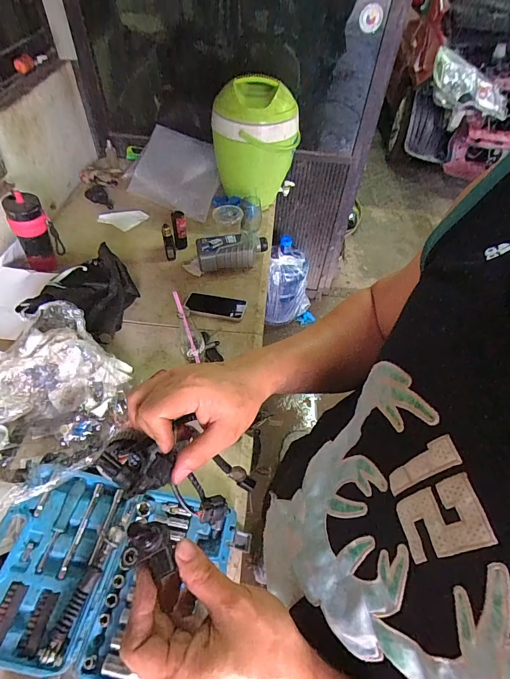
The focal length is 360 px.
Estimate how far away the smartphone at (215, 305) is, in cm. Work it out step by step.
Edge pixels: (185, 302), (245, 312)
Physical size across the line of sight ≈ 16.9 cm
Apparent size = sqrt((245 - 185)^2 + (312 - 302)^2) = 61 px
Distance from the camera = focal length * physical size / apparent size = 360 * 16.9 / 61 = 99.7 cm
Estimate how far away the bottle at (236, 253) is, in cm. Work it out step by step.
Edge pixels: (196, 254), (268, 248)
Physical size across the line of sight ≈ 21.9 cm
Apparent size = sqrt((268 - 196)^2 + (254 - 248)^2) = 72 px
Distance from the camera = focal length * physical size / apparent size = 360 * 21.9 / 72 = 109.5 cm
